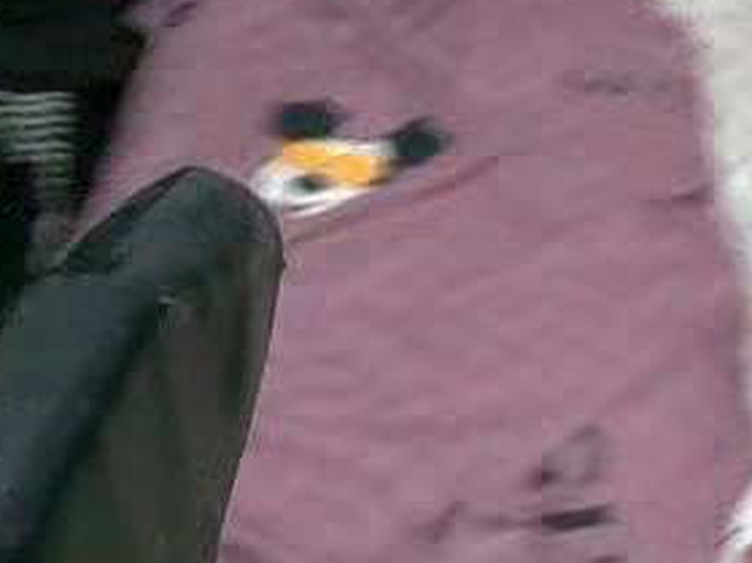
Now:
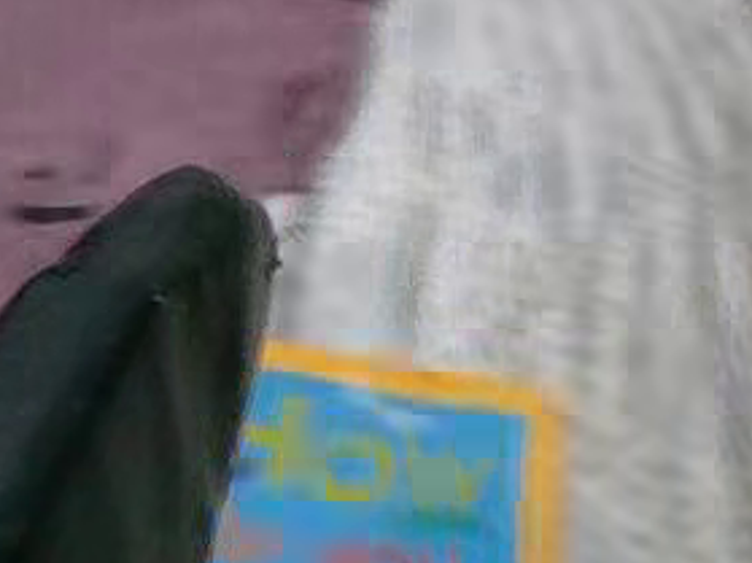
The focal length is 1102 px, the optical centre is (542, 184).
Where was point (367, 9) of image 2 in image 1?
[714, 205]
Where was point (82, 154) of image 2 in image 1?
[570, 447]
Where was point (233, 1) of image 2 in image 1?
[598, 219]
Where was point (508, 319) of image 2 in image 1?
out of view
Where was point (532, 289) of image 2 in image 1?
out of view
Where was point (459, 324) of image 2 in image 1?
out of view
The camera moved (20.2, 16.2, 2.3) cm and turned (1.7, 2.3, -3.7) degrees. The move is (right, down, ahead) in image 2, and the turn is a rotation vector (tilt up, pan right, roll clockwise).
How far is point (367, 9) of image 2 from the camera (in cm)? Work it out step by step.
Same point in image 1: (714, 205)
Lens distortion: small
Corrected for the turn = (714, 205) rotated by (-1.7, -2.3, 3.7) degrees = (666, 247)
Disparity in x = 666 - 367 = 299 px
Pixels from centre = 666 - 542 = 124 px
Depth = (focal length * move right - pixels from centre * move ahead) / disparity = (1102 * 20.2 - 124 * 2.3) / 299 = (22260.4 - 285.2) / 299 = 21975.2 / 299 = 73.5 cm
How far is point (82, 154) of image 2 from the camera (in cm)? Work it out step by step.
Same point in image 1: (570, 447)
Lens distortion: small
Corrected for the turn = (570, 447) rotated by (-1.7, -2.3, 3.7) degrees = (508, 482)
Disparity in x = 508 - 82 = 426 px
Pixels from centre = 508 - 542 = -34 px
Depth = (focal length * move right - pixels from centre * move ahead) / disparity = (1102 * 20.2 - (-34) * 2.3) / 426 = (22260.4 - (-78.2)) / 426 = 22338.6 / 426 = 52.4 cm
